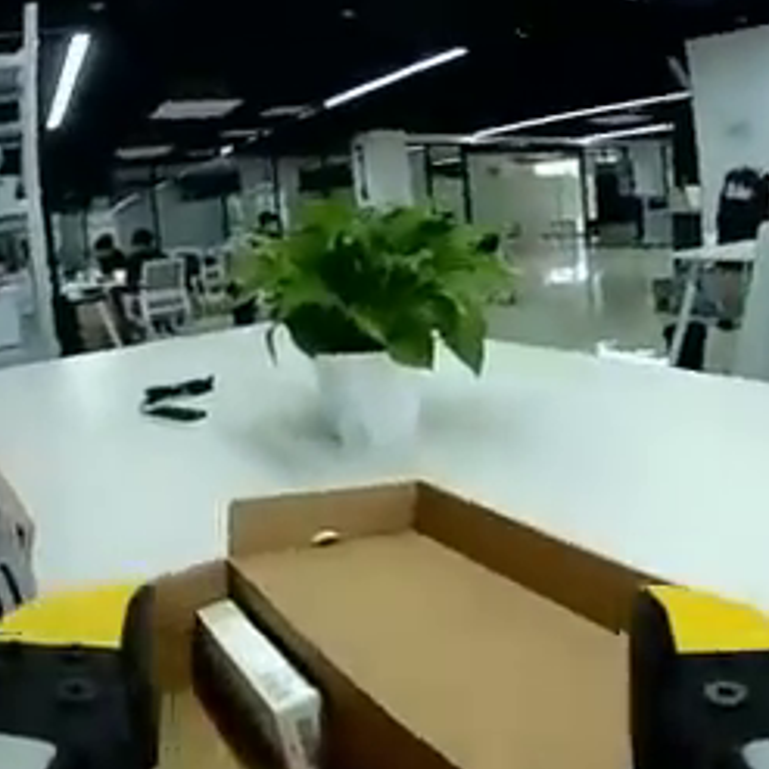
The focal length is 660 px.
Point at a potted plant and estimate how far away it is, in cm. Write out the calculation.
Location: (365, 287)
Edge pixels: (310, 357), (469, 228)
Size in the image = sqrt((469 - 310)^2 + (357 - 228)^2) = 205 px
True size ≈ 26.3 cm
Depth = focal length * true size / size in the image = 660 * 26.3 / 205 = 84.7 cm
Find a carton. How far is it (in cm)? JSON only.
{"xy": [449, 614], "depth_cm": 33.8}
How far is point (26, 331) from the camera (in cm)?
230.9
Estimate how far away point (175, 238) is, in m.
5.464
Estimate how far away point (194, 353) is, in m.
1.658
